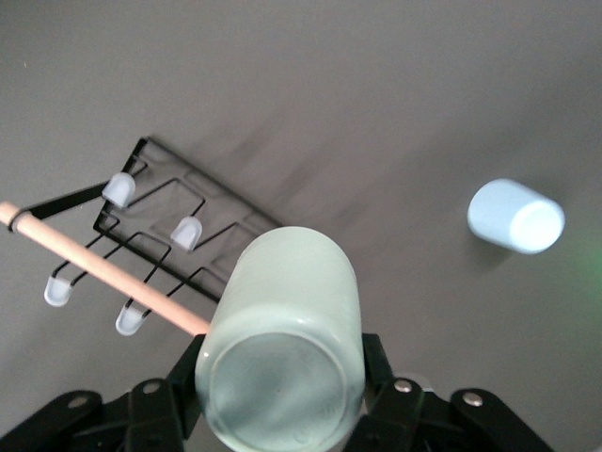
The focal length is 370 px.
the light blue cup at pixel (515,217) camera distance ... 0.378 m.
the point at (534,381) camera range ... 0.534 m.
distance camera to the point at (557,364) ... 0.528 m.
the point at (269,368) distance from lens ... 0.118 m.
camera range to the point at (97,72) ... 0.396 m.
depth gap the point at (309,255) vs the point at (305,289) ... 0.032 m.
